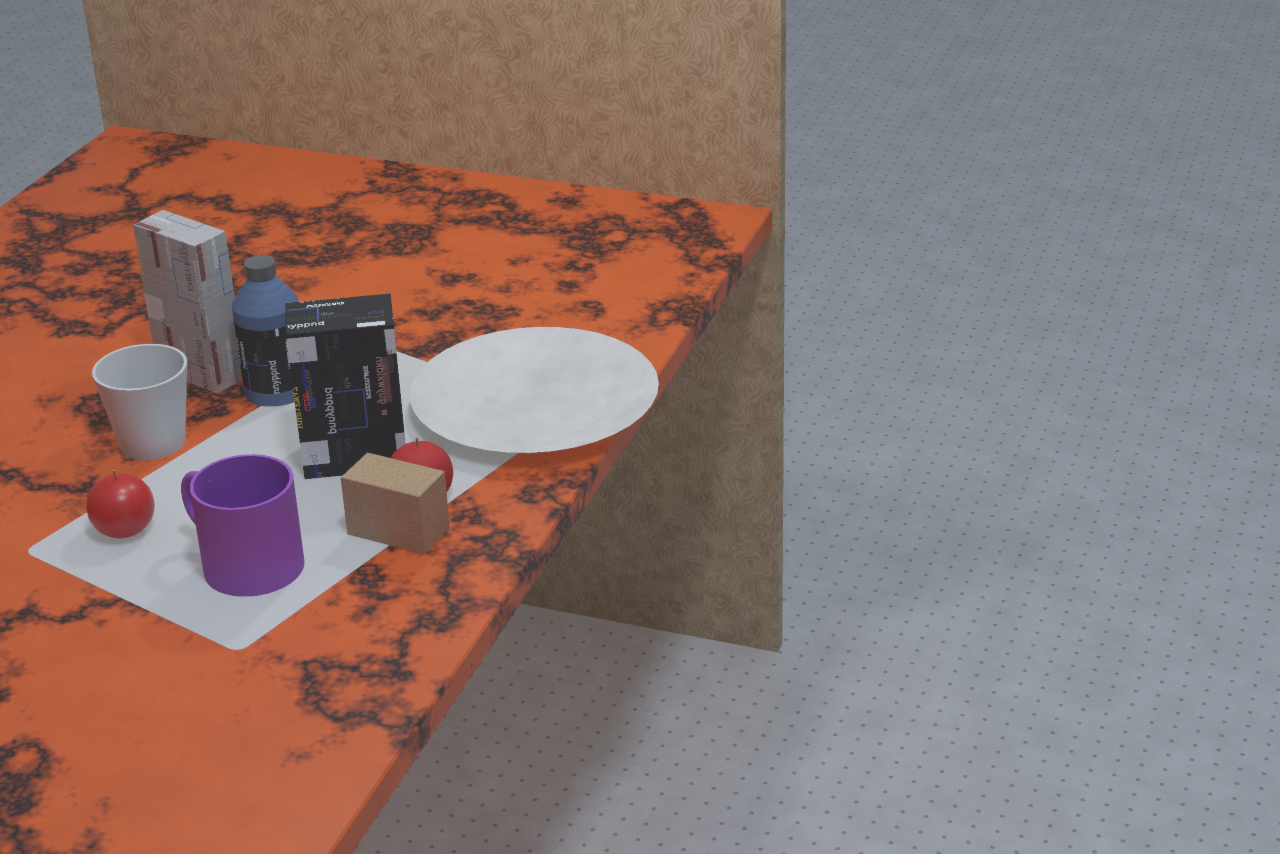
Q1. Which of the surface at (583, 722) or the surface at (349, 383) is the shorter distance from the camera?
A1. The surface at (349, 383).

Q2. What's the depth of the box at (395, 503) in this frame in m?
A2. Around 1.94 metres.

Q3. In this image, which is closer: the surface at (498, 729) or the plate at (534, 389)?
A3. The plate at (534, 389).

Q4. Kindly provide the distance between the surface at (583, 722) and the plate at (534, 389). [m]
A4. Around 0.71 metres.

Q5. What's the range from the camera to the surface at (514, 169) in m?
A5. Around 2.64 metres.

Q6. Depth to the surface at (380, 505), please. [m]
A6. Around 1.95 metres.

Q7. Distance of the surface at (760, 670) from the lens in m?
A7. Around 2.85 metres.

